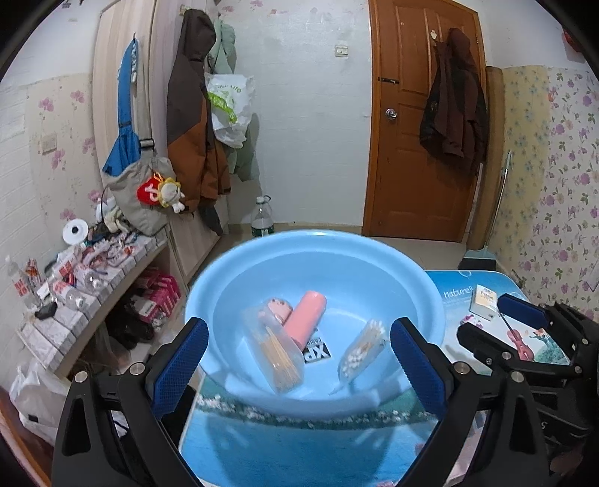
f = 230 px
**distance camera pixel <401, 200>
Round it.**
~1.48m

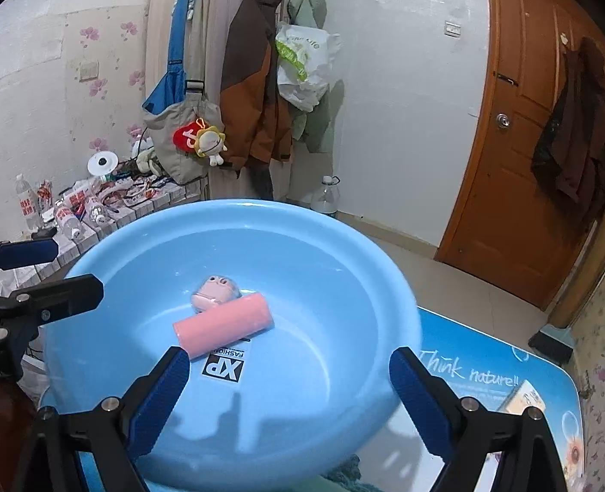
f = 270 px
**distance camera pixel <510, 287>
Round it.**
~1.22m

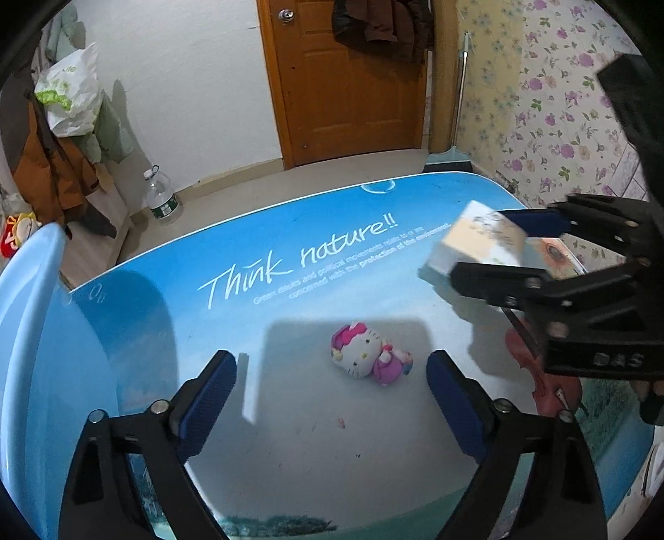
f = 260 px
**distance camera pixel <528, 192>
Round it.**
~0.88m

